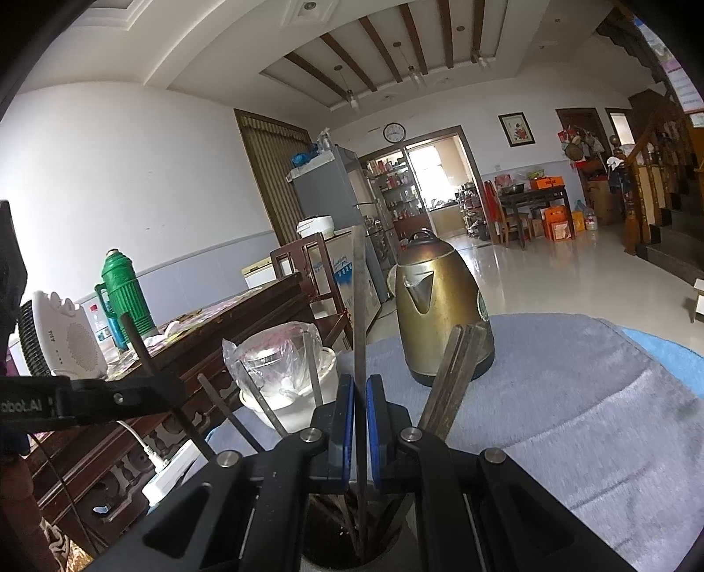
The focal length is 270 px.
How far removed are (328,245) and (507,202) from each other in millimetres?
2927

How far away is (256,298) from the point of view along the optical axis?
0.691m

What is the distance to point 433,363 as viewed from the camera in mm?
389

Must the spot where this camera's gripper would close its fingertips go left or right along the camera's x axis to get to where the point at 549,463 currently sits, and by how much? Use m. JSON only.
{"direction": "right", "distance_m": 0.200}

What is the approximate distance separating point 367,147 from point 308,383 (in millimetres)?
4598

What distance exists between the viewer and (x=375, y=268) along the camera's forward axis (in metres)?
2.828

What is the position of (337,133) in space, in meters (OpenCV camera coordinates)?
(-0.331, -3.073, 3.974)

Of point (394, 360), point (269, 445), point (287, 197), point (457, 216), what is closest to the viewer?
point (269, 445)

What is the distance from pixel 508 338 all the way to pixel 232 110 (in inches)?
120.52

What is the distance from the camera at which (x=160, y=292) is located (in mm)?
1292

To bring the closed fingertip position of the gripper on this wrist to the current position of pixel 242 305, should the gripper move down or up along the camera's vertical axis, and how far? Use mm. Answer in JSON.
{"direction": "up", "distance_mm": 48}

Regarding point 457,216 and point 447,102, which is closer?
point 447,102

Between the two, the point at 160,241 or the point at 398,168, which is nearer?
the point at 160,241

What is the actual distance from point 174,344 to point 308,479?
0.524m

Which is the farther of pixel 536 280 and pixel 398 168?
pixel 398 168

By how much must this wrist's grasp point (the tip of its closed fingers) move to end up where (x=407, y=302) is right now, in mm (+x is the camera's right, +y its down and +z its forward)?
(72, -48, 258)

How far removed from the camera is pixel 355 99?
7.933ft

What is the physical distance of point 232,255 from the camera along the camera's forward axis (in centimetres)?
189.7

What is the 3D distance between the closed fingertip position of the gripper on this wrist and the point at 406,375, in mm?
361

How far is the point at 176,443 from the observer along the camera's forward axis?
15.94 inches

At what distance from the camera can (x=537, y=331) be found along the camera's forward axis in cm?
42.4

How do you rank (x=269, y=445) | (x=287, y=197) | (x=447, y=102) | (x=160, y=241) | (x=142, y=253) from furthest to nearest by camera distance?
(x=447, y=102), (x=287, y=197), (x=160, y=241), (x=142, y=253), (x=269, y=445)

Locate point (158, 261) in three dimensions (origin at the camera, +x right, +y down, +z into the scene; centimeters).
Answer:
(-120.2, -29.6, 130.1)

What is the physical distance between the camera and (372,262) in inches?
109.16

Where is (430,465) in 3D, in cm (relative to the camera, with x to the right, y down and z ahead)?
(2.0, 4.3, 6.4)

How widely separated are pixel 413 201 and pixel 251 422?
4437mm

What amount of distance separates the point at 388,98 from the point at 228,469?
4.570m
